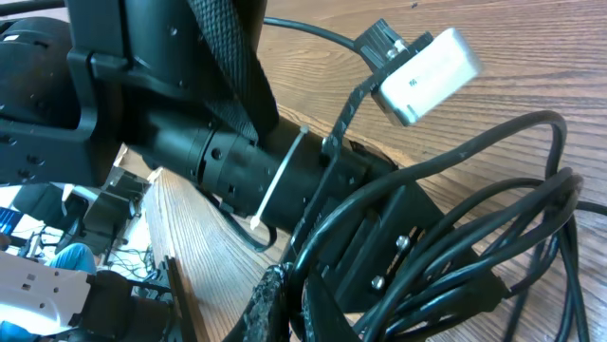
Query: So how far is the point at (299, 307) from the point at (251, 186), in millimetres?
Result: Around 76 mm.
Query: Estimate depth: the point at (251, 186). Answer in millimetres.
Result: Around 147 mm.
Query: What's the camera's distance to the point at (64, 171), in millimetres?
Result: Around 140 mm.
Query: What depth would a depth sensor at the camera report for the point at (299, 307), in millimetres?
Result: Around 79 mm.
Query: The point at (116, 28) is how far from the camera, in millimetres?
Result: Around 112 mm.
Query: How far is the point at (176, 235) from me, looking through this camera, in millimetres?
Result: Around 639 mm.
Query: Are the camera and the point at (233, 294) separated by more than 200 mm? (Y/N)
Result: Y.
